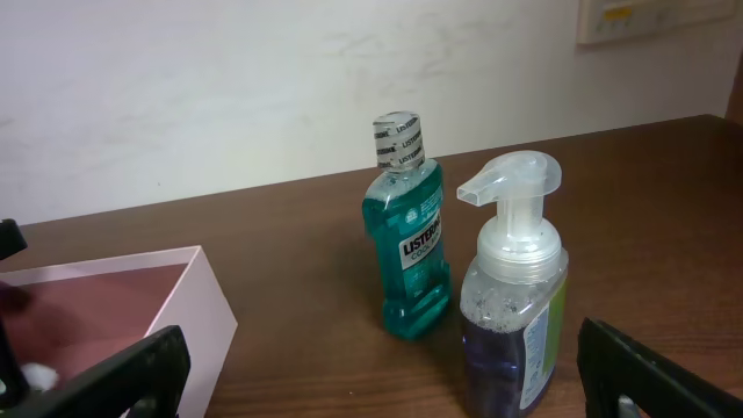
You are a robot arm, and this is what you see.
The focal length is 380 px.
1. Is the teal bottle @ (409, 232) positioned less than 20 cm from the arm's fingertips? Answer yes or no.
yes
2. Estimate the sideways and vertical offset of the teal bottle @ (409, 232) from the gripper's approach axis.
2.7 cm to the right, 5.3 cm down
